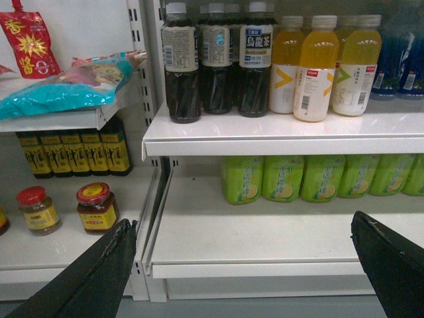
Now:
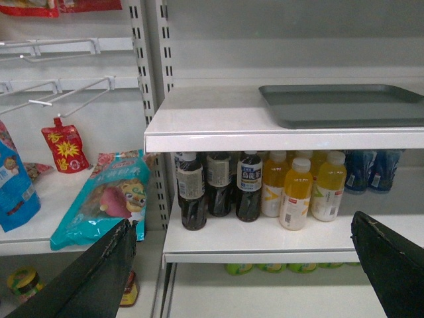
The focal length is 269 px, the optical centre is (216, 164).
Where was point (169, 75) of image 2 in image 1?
out of view
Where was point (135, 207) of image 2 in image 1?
[107, 80]
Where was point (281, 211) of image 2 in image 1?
[297, 97]
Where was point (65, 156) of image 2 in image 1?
[29, 54]
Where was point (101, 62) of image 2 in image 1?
out of view
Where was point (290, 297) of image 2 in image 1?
[305, 225]
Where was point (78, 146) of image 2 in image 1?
[45, 42]
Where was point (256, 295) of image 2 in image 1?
[262, 224]
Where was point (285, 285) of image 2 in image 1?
[297, 214]
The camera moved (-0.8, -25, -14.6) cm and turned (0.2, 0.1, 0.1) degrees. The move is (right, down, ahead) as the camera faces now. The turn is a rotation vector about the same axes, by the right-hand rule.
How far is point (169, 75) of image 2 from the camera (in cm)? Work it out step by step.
In image 1: out of view, so can't triangulate
Estimated depth ≈ 75.8 cm
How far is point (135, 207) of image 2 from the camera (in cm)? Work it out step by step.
In image 1: (107, 80)
Lens distortion: small
With the camera's turn undone = (107, 80) rotated by (-0.2, -0.1, -0.1) degrees = (106, 81)
Disparity in y = 81 - 207 = -126 px
Pixels from centre = 81 - 164 = -83 px
Depth = (focal length * move down - pixels from centre * move ahead) / disparity = (269 * (-25) - (-83) * (-14.6)) / (-126) = (-6725 - 1211.8) / (-126) = -7936.8 / (-126) = 63.0 cm
